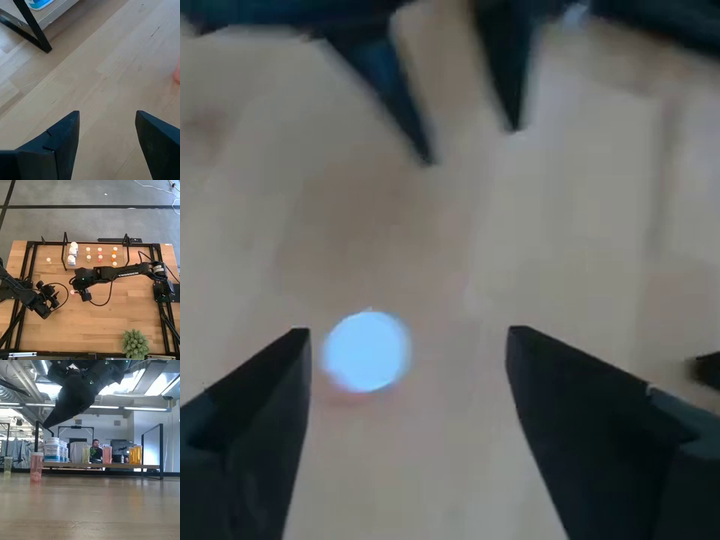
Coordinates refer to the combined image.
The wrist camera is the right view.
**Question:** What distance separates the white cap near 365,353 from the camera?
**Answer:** Somewhere near 156 millimetres.

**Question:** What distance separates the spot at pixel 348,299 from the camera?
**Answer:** Somewhere near 226 millimetres.

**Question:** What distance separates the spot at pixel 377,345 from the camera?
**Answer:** Somewhere near 159 millimetres.

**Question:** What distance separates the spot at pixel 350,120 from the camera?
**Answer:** Somewhere near 265 millimetres.

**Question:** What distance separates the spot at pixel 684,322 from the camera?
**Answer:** Somewhere near 283 millimetres.

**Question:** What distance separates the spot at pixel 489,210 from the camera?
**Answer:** Somewhere near 271 millimetres.

